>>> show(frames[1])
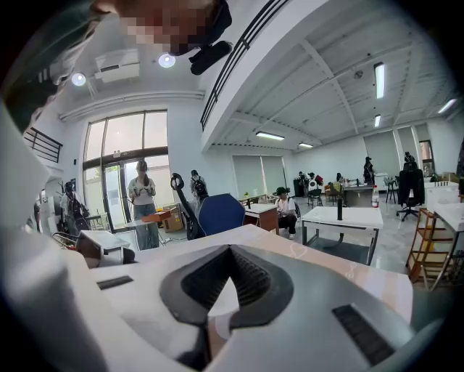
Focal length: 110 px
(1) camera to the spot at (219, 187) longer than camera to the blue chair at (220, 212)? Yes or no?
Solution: Yes
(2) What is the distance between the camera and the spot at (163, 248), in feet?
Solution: 1.3 feet
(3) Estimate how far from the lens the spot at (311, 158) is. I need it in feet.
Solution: 14.8 feet
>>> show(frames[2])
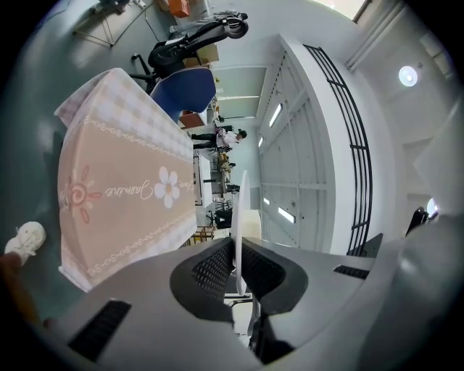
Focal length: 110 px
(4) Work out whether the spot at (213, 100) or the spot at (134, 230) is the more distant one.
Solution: The spot at (213, 100)
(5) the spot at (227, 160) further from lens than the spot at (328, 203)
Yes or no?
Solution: Yes
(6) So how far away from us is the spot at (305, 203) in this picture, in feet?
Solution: 8.0 feet
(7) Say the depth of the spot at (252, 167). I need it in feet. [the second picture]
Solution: 15.7 feet
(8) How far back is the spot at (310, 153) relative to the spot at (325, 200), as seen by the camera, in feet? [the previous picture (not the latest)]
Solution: 3.2 feet
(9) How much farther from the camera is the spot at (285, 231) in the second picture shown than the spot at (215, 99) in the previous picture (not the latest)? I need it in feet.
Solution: 4.3 feet
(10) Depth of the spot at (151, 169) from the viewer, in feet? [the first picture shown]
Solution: 10.9 feet
